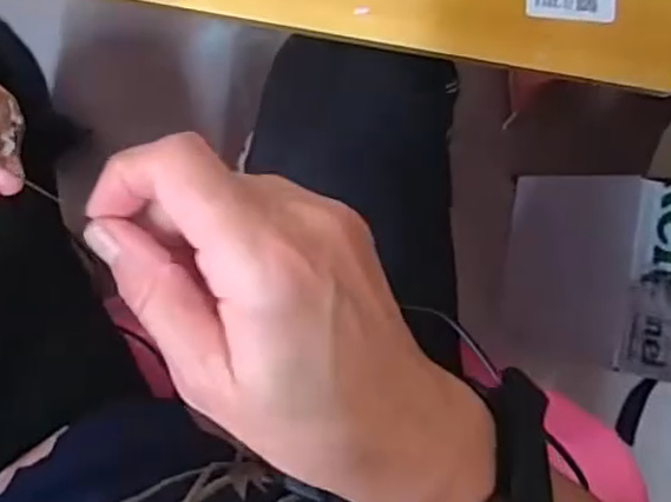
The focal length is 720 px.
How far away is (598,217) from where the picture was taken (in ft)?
2.40

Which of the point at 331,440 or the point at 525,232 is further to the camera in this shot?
the point at 525,232

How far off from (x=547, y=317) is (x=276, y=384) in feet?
2.05

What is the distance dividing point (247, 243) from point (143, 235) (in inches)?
1.63

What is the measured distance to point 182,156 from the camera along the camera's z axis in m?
0.20

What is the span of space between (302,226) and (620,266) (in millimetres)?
562

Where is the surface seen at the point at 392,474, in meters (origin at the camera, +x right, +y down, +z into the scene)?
(0.015, 0.065, 0.228)

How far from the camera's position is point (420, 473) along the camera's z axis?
231mm

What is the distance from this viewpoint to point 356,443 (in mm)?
219

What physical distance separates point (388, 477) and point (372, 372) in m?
0.03

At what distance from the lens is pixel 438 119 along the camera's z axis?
461mm

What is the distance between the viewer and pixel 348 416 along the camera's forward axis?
0.22 m

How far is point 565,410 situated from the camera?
43.6 centimetres

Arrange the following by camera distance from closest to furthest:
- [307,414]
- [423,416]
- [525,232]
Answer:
[307,414] < [423,416] < [525,232]

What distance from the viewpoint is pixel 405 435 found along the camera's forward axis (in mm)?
228

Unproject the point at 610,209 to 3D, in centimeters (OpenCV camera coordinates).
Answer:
(25.7, -4.4, 71.9)

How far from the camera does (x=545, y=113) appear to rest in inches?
35.33

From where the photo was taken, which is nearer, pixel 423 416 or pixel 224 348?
pixel 224 348

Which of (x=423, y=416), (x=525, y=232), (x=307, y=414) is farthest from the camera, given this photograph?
(x=525, y=232)

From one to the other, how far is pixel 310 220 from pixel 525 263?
68.5cm

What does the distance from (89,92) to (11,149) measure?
684 millimetres

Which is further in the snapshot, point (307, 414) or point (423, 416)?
point (423, 416)

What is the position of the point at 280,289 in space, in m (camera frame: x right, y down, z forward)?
(-0.016, 0.010, 0.198)
